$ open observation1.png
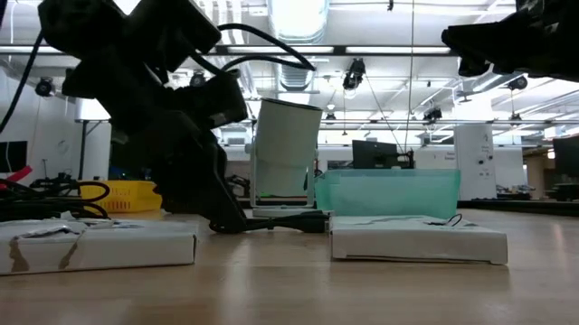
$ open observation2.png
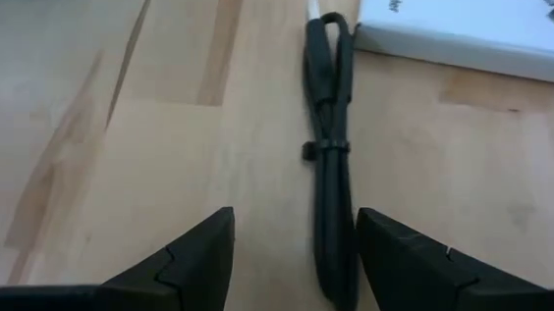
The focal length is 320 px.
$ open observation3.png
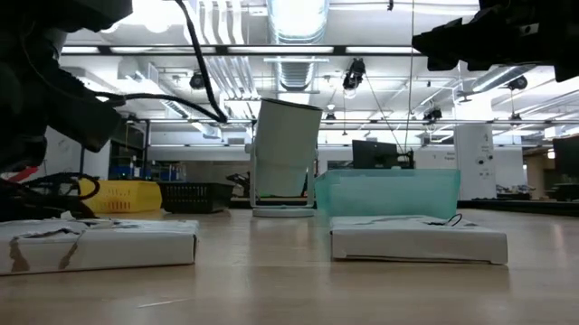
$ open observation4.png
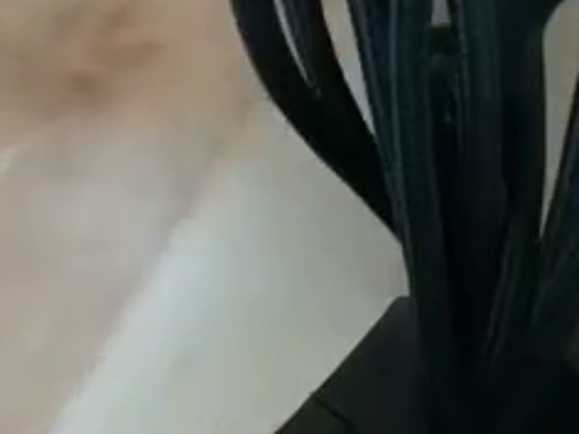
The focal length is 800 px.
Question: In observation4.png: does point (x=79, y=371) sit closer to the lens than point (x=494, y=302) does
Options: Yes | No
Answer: No

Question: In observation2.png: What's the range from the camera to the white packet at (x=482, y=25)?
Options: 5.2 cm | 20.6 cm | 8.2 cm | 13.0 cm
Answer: 13.0 cm

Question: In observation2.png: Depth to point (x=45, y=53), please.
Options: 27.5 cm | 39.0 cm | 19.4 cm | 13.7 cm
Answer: 13.7 cm

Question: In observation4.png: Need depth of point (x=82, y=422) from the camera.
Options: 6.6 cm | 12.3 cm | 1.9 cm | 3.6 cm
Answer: 12.3 cm

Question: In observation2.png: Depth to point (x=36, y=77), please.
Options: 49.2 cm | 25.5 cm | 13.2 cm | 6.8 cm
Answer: 13.2 cm

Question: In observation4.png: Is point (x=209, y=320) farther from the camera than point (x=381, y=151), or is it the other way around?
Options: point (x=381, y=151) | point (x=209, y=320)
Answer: point (x=209, y=320)

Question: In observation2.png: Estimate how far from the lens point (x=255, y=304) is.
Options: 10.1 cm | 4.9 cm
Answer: 10.1 cm

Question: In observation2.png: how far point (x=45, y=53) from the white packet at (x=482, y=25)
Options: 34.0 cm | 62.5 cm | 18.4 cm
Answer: 18.4 cm

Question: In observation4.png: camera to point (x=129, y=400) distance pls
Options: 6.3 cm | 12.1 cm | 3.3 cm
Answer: 12.1 cm

